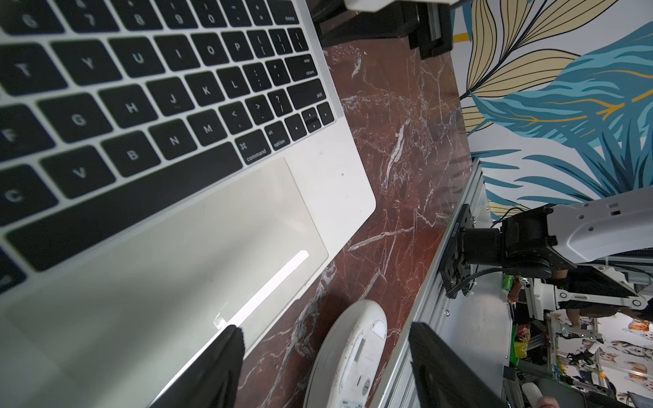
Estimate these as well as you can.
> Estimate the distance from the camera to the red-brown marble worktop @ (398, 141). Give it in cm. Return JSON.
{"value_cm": 31.1}
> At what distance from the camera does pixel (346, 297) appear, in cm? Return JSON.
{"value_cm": 21.7}
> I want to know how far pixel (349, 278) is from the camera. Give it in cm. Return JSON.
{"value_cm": 22.3}
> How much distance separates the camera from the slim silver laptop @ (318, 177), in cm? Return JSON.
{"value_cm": 18.9}
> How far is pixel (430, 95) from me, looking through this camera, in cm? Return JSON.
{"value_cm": 40.9}
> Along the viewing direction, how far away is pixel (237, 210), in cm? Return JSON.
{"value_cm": 14.0}
